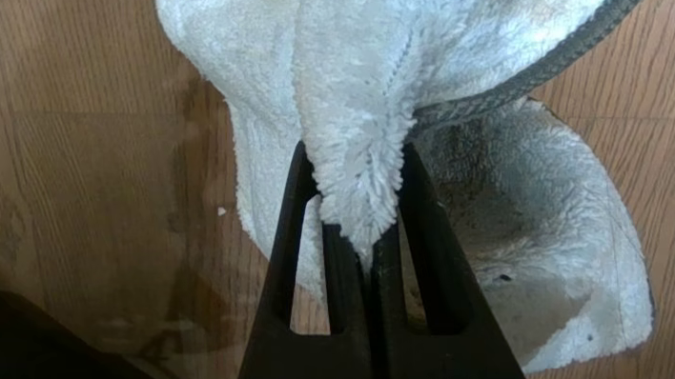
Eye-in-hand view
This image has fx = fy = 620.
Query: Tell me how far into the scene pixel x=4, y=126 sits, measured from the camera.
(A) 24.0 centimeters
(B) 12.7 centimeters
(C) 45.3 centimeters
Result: C
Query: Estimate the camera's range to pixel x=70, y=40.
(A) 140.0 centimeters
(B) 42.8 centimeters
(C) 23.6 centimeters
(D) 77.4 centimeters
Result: B
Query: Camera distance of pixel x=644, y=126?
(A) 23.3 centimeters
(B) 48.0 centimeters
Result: B
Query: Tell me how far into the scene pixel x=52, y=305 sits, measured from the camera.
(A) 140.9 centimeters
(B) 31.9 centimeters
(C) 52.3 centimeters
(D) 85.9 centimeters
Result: C
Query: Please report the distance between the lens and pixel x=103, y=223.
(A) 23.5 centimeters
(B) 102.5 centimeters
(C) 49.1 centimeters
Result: C
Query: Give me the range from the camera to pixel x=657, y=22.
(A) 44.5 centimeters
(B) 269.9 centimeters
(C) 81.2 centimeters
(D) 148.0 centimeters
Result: A
